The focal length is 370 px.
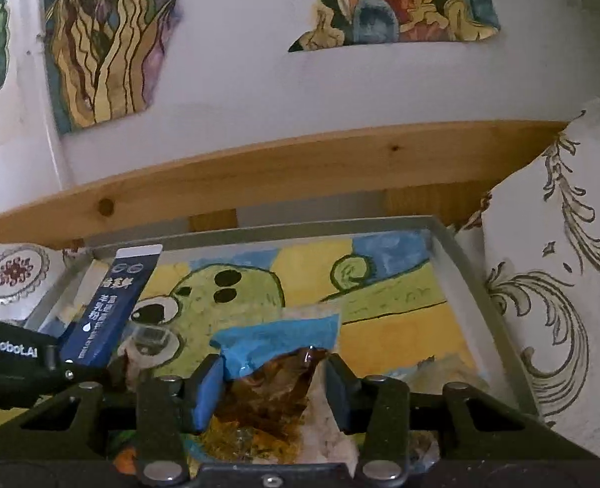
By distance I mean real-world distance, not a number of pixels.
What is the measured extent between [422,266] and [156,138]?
12.19 inches

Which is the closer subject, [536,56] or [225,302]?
[225,302]

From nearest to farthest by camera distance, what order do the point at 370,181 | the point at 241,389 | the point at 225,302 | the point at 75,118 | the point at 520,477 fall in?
the point at 520,477
the point at 241,389
the point at 225,302
the point at 370,181
the point at 75,118

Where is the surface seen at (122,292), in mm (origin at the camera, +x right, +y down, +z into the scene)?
(-118, 31, 227)

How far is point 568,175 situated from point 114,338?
12.91 inches

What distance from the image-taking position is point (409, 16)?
33.6 centimetres

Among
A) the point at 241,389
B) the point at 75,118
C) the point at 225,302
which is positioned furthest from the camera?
the point at 75,118

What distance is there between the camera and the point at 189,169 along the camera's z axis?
334 mm

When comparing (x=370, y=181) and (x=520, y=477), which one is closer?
(x=520, y=477)

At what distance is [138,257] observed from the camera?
25.2cm

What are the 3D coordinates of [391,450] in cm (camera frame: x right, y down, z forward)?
(1.8, 3.8, 6.1)

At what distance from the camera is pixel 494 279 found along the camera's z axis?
0.760ft

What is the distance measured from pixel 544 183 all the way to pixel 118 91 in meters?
0.428

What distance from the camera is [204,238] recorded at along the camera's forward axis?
1.153ft

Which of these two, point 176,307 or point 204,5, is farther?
point 204,5

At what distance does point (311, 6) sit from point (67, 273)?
373mm

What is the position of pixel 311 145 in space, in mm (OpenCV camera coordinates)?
(11, -87, 323)

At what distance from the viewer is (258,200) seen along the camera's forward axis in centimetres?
34.3

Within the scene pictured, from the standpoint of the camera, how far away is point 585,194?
0.660ft

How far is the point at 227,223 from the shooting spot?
352 mm

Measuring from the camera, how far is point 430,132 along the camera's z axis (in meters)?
0.313

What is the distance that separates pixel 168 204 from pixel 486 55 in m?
0.379

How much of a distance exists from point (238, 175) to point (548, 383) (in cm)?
29.4
